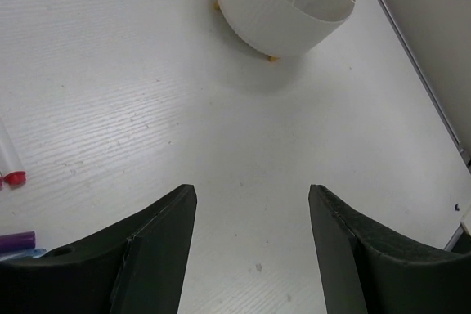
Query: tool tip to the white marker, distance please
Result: 19.2 centimetres, roughly.
